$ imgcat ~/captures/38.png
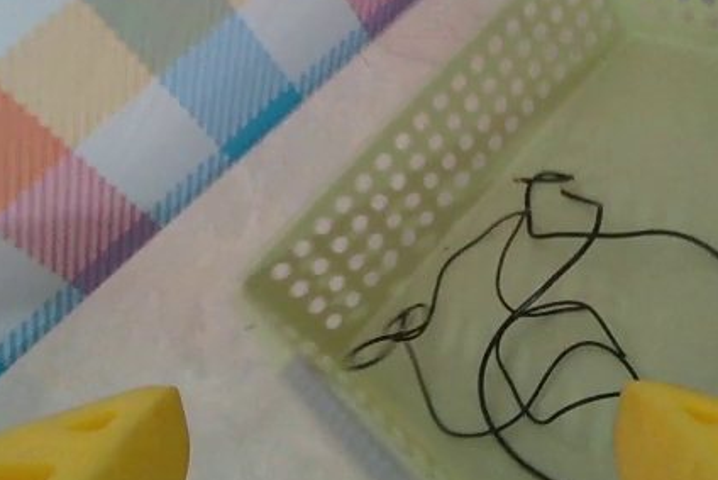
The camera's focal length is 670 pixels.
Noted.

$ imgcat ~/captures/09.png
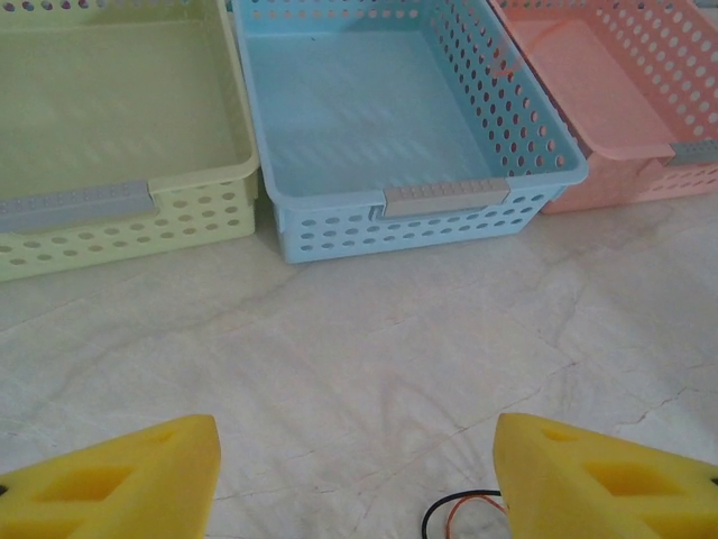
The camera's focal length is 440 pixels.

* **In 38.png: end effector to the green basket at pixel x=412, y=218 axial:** 9.6 in
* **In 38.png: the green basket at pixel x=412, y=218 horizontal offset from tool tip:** right: 0.4 in
